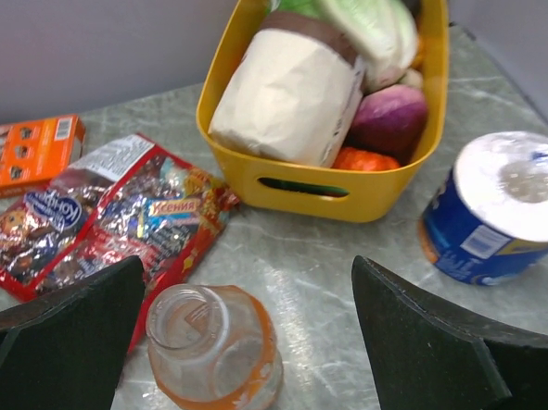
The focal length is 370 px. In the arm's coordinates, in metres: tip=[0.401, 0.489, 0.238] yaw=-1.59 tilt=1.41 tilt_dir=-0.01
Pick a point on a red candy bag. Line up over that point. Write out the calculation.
Red candy bag: at (95, 222)
Going straight down, the gripper lands at: (270, 359)
Offset right in the picture ≈ -0.164 m
Offset up in the picture ≈ 0.116 m
Picture right, in the arm's axes = (cos(yaw), sin(yaw)) = (cos(-1.59), sin(-1.59)) = (-0.019, -1.000)
Picture up, in the arm's axes = (-sin(yaw), cos(yaw)) = (1.000, -0.019)
Move = offset right × picture right + offset up × picture up = -0.164 × (-0.019, -1.000) + 0.116 × (1.000, -0.019) = (0.119, 0.162) m
Goal = tip + move = (0.401, 0.489) + (0.119, 0.162) = (0.520, 0.651) m
Distance to move = √(0.119² + 0.162²) = 0.201 m
Lined up before moving (within 0.02 m)? 0.201 ≥ 0.02, so no
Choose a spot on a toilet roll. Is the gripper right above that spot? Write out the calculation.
Toilet roll: at (498, 208)
Going straight down, the gripper lands at: (270, 359)
Offset right in the picture ≈ 0.178 m
Offset up in the picture ≈ 0.087 m
Picture right, in the arm's axes = (cos(yaw), sin(yaw)) = (cos(-1.59), sin(-1.59)) = (-0.019, -1.000)
Picture up, in the arm's axes = (-sin(yaw), cos(yaw)) = (1.000, -0.019)
Move = offset right × picture right + offset up × picture up = 0.178 × (-0.019, -1.000) + 0.087 × (1.000, -0.019) = (0.084, -0.180) m
Goal = tip + move = (0.401, 0.489) + (0.084, -0.180) = (0.485, 0.309) m
Distance to move = √(0.084² + (-0.180)²) = 0.199 m
Lined up (within 0.02 m)? 0.199 ≥ 0.02, so no
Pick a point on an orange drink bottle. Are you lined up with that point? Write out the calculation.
Orange drink bottle: at (215, 350)
Going straight down, the gripper lands at: (270, 359)
Offset right in the picture ≈ -0.011 m
Offset up in the picture ≈ -0.031 m (measured parallel to the ground, though from here the point appears above the landing spot)
Picture right, in the arm's axes = (cos(yaw), sin(yaw)) = (cos(-1.59), sin(-1.59)) = (-0.019, -1.000)
Picture up, in the arm's axes = (-sin(yaw), cos(yaw)) = (1.000, -0.019)
Move = offset right × picture right + offset up × picture up = -0.011 × (-0.019, -1.000) + (-0.031) × (1.000, -0.019) = (-0.031, 0.012) m
Goal = tip + move = (0.401, 0.489) + (-0.031, 0.012) = (0.370, 0.501) m
Distance to move = √((-0.031)² + 0.012²) = 0.033 m
Lined up (within 0.02 m)? 0.033 ≥ 0.02, so no
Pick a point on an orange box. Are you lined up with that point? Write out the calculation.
Orange box: at (16, 153)
Going straight down, the gripper lands at: (270, 359)
Offset right in the picture ≈ -0.309 m
Offset up in the picture ≈ 0.238 m
Picture right, in the arm's axes = (cos(yaw), sin(yaw)) = (cos(-1.59), sin(-1.59)) = (-0.019, -1.000)
Picture up, in the arm's axes = (-sin(yaw), cos(yaw)) = (1.000, -0.019)
Move = offset right × picture right + offset up × picture up = -0.309 × (-0.019, -1.000) + 0.238 × (1.000, -0.019) = (0.244, 0.304) m
Goal = tip + move = (0.401, 0.489) + (0.244, 0.304) = (0.645, 0.793) m
Distance to move = √(0.244² + 0.304²) = 0.390 m
Lined up (within 0.02 m)? 0.390 ≥ 0.02, so no
